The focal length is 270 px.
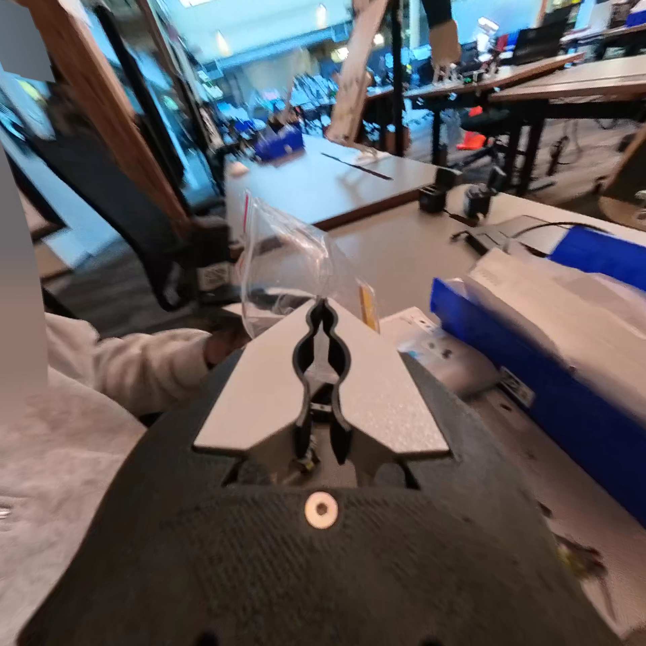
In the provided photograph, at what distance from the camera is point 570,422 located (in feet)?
0.786

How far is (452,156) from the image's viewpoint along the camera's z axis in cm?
335.2

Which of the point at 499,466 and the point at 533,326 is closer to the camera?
the point at 499,466

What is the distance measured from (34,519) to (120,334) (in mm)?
2292

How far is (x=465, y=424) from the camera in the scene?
7.0 cm

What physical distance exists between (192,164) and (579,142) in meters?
4.954

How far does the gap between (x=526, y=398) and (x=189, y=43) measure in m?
7.019

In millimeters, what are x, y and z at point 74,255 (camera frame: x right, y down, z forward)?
(-3248, -885, 3538)

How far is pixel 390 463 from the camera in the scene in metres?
0.064

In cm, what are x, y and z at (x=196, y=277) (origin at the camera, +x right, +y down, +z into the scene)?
(-14.4, -5.2, 31.0)

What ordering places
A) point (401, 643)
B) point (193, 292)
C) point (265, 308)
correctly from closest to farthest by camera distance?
point (401, 643), point (265, 308), point (193, 292)

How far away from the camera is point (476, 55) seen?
3751 mm

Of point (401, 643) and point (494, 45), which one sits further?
point (494, 45)

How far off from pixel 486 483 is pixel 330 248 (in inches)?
5.19

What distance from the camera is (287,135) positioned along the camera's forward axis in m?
1.763

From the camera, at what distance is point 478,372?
318 millimetres

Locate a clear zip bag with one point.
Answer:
[290, 258]

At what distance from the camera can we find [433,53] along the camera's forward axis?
2.219m
